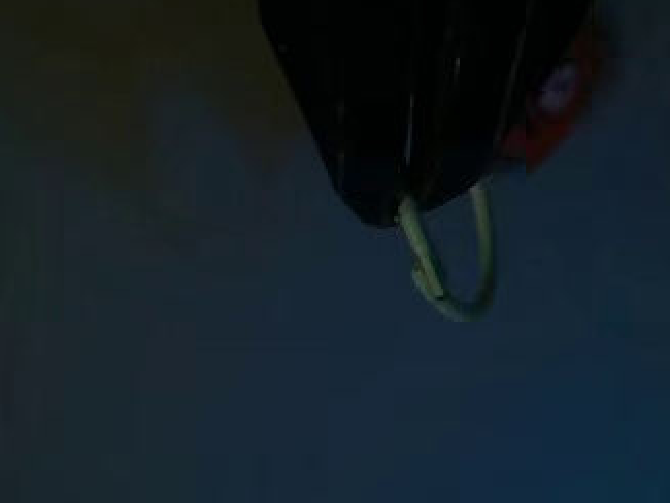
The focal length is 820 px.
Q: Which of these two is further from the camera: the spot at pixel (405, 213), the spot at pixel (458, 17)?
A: The spot at pixel (405, 213)
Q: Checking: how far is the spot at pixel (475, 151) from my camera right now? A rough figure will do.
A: Roughly 3 inches
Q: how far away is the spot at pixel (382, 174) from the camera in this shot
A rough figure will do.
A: Roughly 4 inches
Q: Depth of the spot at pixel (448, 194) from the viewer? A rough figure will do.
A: Roughly 4 inches
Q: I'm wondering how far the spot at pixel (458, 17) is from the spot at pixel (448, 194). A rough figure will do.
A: Roughly 1 inch
